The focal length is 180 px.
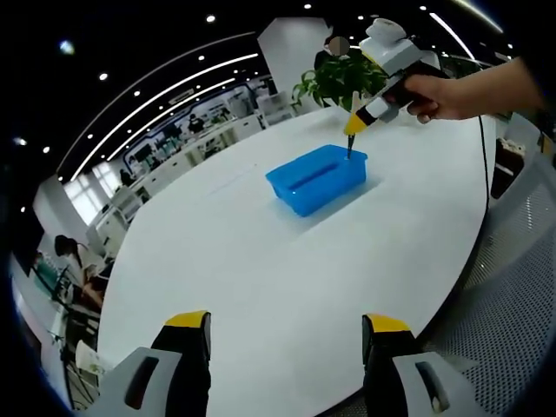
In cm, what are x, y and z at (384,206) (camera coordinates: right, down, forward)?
(15.4, -3.1, 26.6)

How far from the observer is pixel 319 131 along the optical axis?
663mm

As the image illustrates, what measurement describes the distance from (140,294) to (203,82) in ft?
18.03

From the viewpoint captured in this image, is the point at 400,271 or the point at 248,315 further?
the point at 248,315

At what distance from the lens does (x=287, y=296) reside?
21.0cm

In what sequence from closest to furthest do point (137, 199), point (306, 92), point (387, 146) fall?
point (387, 146)
point (306, 92)
point (137, 199)

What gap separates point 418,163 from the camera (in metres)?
0.32

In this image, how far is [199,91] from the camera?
3.57 metres

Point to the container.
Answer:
(314, 178)

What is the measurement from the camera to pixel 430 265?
0.17m

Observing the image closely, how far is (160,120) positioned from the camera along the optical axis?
355.4 centimetres

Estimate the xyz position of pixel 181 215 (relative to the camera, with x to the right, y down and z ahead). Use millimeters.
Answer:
(-328, -30, 491)

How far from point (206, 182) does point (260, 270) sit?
519 millimetres

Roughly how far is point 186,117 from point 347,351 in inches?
220.63

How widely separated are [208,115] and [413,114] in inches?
211.90

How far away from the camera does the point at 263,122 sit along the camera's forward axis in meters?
2.44

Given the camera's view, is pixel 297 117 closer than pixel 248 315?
No

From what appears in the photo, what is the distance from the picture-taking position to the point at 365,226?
25.1 cm
